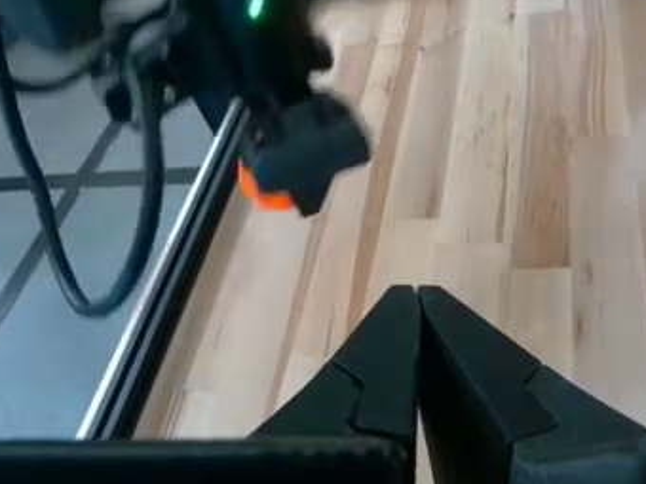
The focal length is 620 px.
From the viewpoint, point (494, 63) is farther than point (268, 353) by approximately 0.100 m.
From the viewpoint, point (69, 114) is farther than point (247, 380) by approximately 1.990 m.
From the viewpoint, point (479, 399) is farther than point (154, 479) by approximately 0.030 m.
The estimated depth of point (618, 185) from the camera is 0.406 m.
